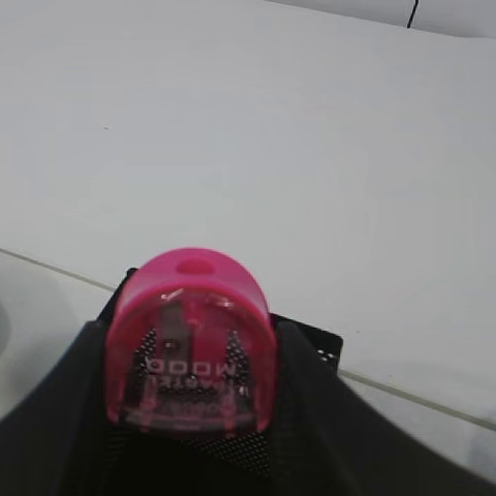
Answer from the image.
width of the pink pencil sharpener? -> 35 millimetres
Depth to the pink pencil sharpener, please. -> 102 millimetres
